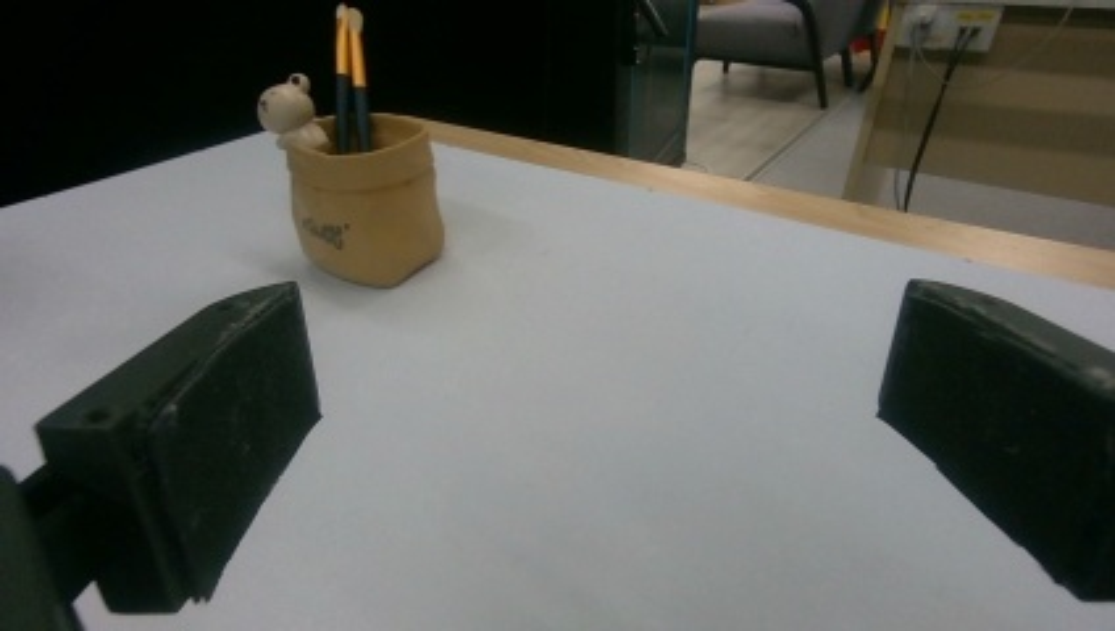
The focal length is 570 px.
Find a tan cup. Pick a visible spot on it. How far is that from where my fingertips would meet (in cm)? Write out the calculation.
Where the fingertips would meet: pixel (602, 348), depth ≈ 11.2 cm
Tan cup: pixel (369, 230), depth ≈ 29.8 cm
Forward = object depth − fingertip depth = 29.8 − 11.2 = 18.6 cm
Right of the fingertips ≈ -10.7 cm
Down from the fingertips ≈ -5.1 cm
Total distance = √(forward² + right² + down²) = √(18.6² + (-10.7)² + (-5.1)²) = 22.1 cm
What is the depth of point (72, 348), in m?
0.284
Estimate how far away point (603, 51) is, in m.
1.454
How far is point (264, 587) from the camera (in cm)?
17.6
